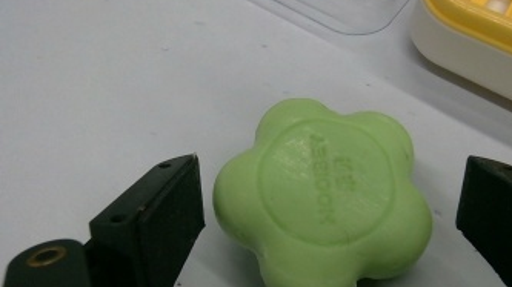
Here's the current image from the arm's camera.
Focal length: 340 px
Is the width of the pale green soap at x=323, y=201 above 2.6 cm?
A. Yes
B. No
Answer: A.
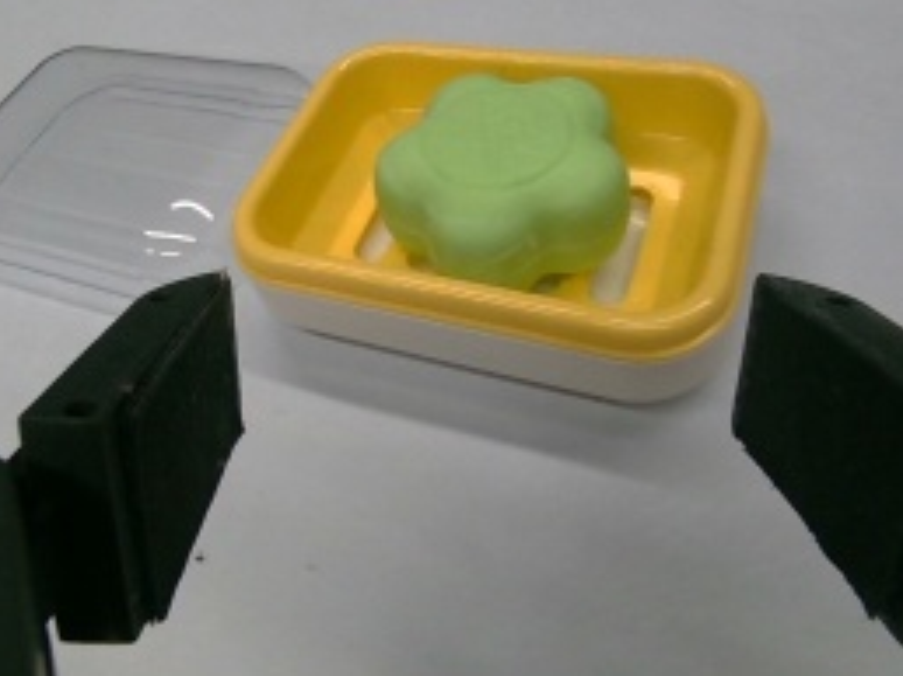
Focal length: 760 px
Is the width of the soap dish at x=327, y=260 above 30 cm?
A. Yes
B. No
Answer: B.
